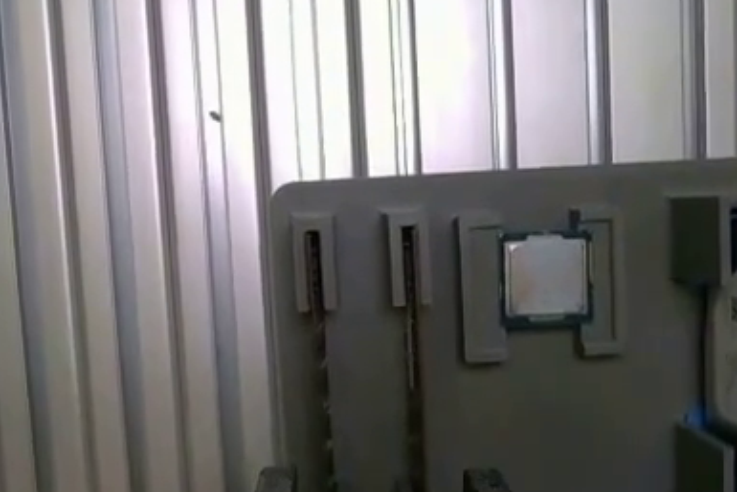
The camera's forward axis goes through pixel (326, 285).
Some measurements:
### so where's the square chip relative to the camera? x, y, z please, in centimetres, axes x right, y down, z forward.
(8.7, -0.2, 29.4)

